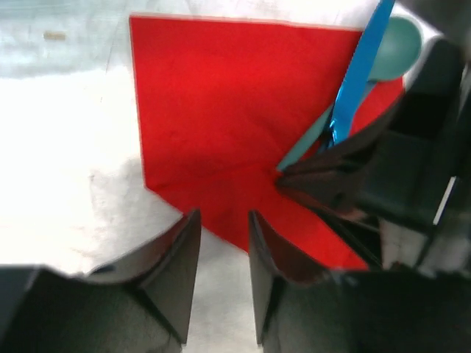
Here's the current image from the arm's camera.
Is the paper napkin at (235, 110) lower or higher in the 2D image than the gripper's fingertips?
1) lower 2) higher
2
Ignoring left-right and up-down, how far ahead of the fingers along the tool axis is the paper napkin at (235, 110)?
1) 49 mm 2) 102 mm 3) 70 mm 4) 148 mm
3
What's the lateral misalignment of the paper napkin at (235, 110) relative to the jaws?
Right by 5 mm.
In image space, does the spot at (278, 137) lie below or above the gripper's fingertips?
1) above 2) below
1
